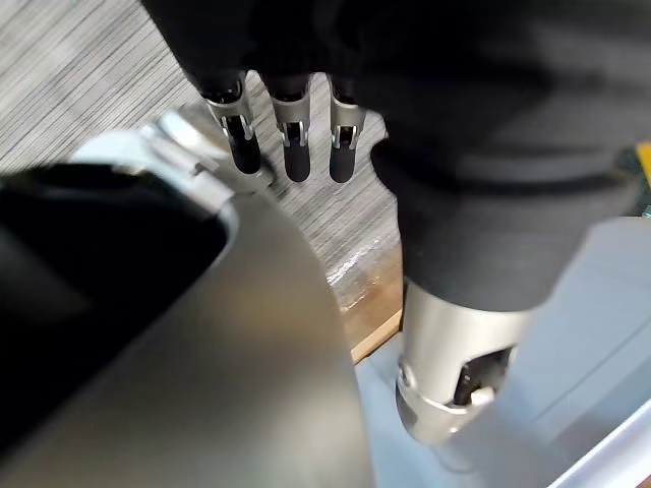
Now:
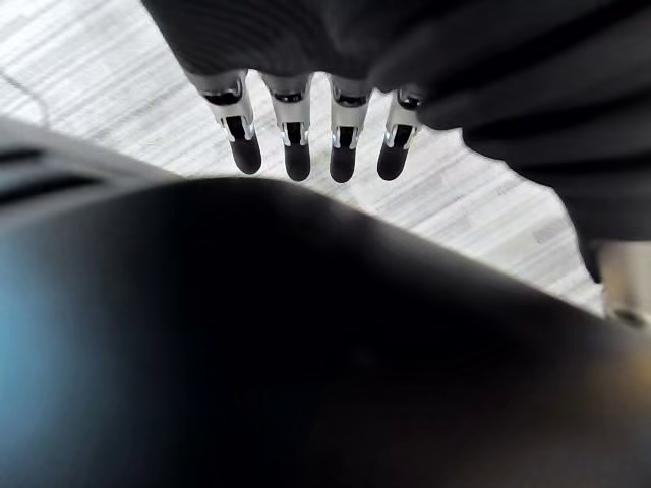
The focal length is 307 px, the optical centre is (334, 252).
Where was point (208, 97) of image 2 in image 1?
on the gripper
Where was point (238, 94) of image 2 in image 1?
on the gripper
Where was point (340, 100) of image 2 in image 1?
on the gripper
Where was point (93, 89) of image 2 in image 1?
out of view
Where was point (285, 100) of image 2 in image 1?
on the gripper
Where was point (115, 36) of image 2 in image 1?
out of view
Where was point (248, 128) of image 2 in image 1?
on the gripper
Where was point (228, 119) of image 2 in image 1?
on the gripper
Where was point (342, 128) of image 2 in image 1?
on the gripper
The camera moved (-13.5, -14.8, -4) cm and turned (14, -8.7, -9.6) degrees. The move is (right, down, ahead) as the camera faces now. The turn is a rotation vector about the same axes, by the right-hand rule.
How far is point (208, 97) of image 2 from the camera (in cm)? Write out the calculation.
Match in image 1: it moves with the camera, so can't triangulate
Depth: about 10.9 cm
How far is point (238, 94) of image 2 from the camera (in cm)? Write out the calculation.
Match in image 1: it moves with the camera, so can't triangulate
Depth: about 10.9 cm
